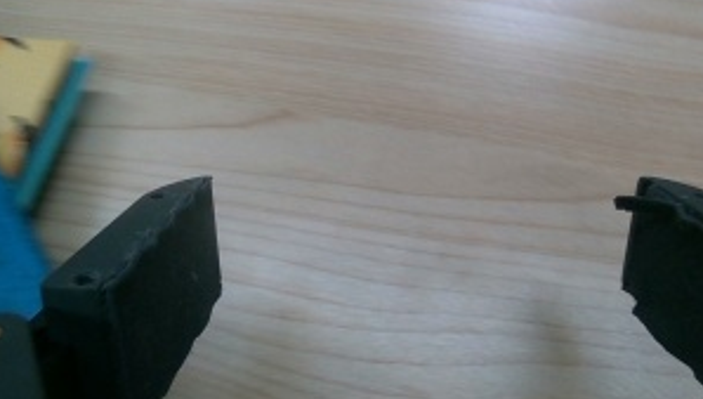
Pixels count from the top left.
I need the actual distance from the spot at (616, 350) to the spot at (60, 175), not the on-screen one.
5.9 inches
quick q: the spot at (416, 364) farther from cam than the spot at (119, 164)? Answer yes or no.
No
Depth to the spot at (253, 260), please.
5.2 inches
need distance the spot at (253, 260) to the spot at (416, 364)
1.9 inches
